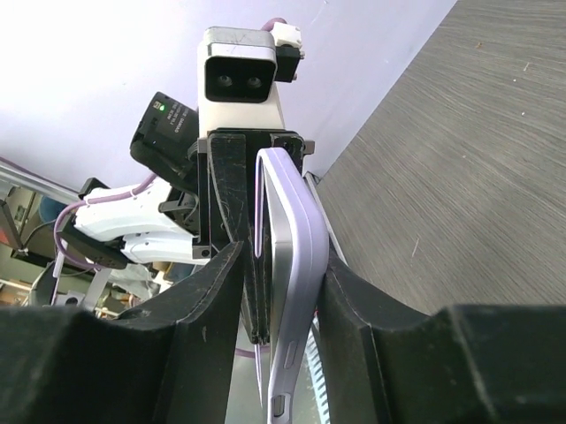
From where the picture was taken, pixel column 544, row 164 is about 13 inches away.
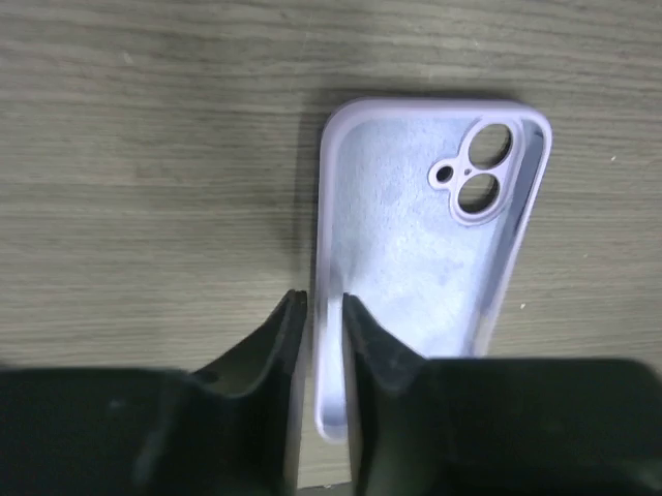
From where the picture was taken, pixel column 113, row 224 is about 5 inches away.
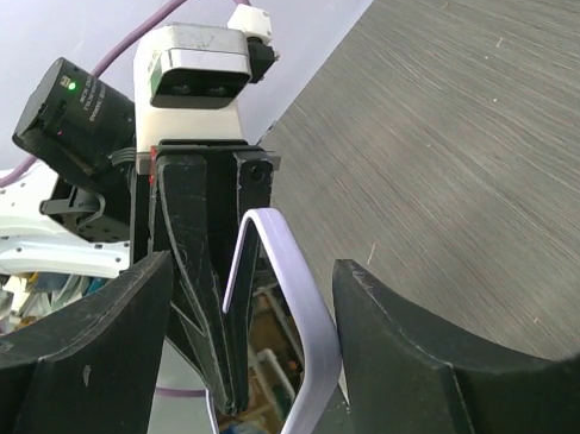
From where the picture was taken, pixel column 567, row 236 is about 14 inches away.
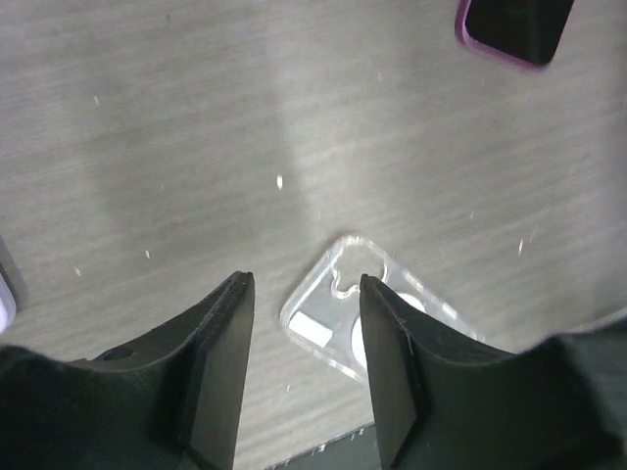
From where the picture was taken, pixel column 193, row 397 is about 3 inches away.
